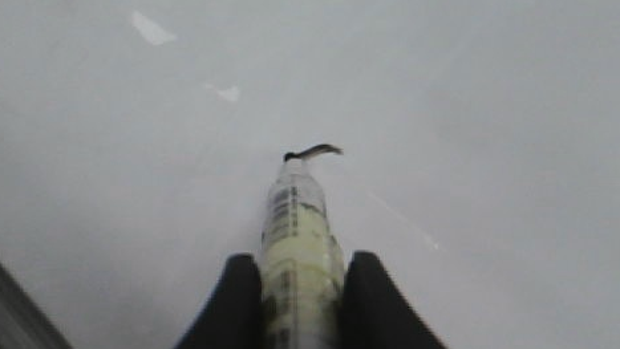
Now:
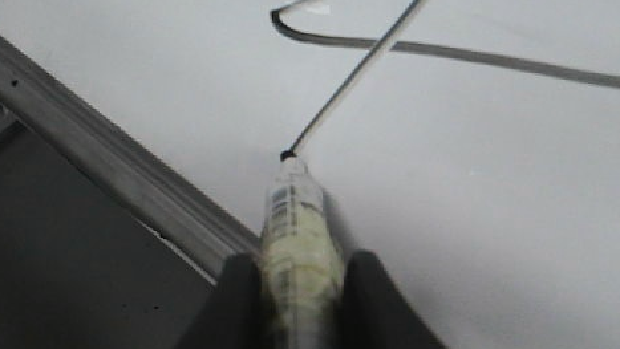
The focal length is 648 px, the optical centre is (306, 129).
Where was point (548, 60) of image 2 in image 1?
hidden
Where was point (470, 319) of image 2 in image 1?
out of view
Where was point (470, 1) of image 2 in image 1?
[333, 215]
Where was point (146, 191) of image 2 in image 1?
[5, 323]
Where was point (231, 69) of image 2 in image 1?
[116, 223]
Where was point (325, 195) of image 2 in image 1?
out of view
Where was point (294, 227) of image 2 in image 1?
moved
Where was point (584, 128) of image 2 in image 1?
hidden
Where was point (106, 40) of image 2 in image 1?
[0, 167]
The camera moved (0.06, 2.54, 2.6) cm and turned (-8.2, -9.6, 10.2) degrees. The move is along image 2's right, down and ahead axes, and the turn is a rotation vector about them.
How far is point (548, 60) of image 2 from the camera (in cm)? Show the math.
Match in image 1: hidden, so can't triangulate
Depth by eye ≈ 15.6 cm
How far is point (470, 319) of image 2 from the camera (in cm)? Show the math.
Match in image 1: out of view, so can't triangulate
Depth by eye ≈ 17.6 cm
